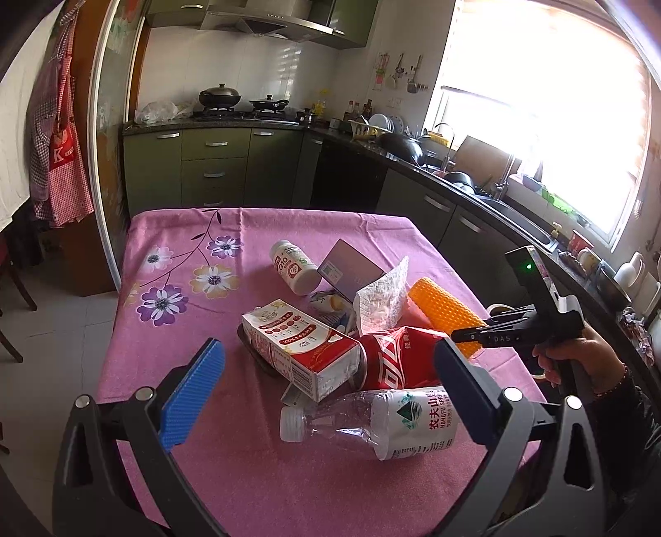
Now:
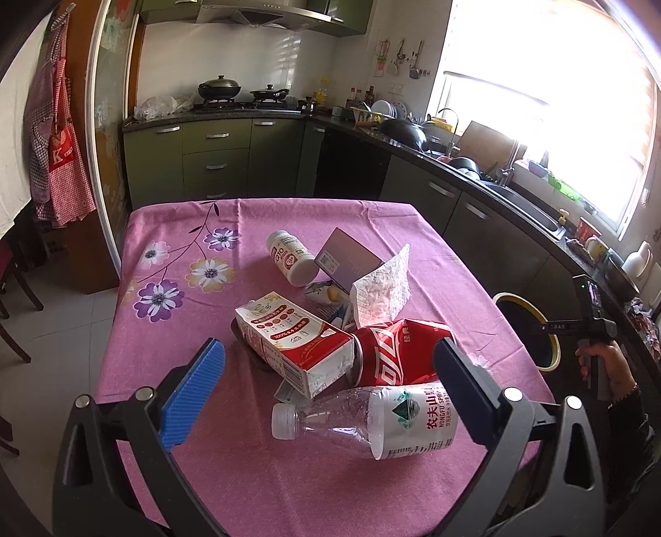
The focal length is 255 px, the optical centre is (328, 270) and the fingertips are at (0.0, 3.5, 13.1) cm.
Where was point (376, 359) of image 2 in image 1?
[379, 364]
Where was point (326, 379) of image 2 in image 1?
[333, 382]
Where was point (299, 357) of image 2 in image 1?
[309, 360]
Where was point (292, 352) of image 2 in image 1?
[302, 356]
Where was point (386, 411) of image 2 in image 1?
[390, 413]
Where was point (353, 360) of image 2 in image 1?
[358, 365]
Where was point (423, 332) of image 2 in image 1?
[423, 339]
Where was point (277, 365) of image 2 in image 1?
[285, 370]
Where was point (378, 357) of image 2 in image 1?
[381, 362]
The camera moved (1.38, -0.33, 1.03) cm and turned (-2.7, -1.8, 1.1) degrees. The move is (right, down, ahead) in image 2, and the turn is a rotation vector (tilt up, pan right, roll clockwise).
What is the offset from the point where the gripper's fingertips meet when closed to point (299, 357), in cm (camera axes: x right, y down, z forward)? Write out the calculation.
In image 1: (309, 360)
Lens distortion: small
Corrected for the turn = (309, 360) rotated by (2.7, 1.8, -1.1) degrees = (319, 347)
Shift in x = 319 - 299 = 20 px
Pixels from centre = 319 - 328 = -9 px
Depth = (focal length · move right - pixels from centre · move ahead) / shift = (255 · 1.38 - (-9) · 1.03) / 20 = (351.9 - (-9.27)) / 20 = 361.17 / 20 = 18.1 cm
Right of the camera ≈ -2.1 cm
Down from the camera ≈ 6.4 cm
From the fingertips = (right, down, depth) - fingertips = (-2.1, 6.4, 18.1) - (0.0, 3.5, 13.1) = (-2.1, 2.9, 5.0) cm
Between the fingers? no
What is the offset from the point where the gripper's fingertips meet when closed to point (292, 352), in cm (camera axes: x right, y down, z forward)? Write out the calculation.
In image 1: (302, 356)
Lens distortion: small
Corrected for the turn = (302, 356) rotated by (2.7, 1.8, -1.1) degrees = (312, 343)
Shift in x = 312 - 292 = 20 px
Pixels from centre = 312 - 328 = -16 px
Depth = (focal length · move right - pixels from centre · move ahead) / shift = (255 · 1.38 - (-16) · 1.03) / 20 = (351.9 - (-16.48)) / 20 = 368.38 / 20 = 18.4 cm
Right of the camera ≈ -2.7 cm
Down from the camera ≈ 6.2 cm
From the fingertips = (right, down, depth) - fingertips = (-2.7, 6.2, 18.4) - (0.0, 3.5, 13.1) = (-2.7, 2.7, 5.3) cm
Between the fingers? no
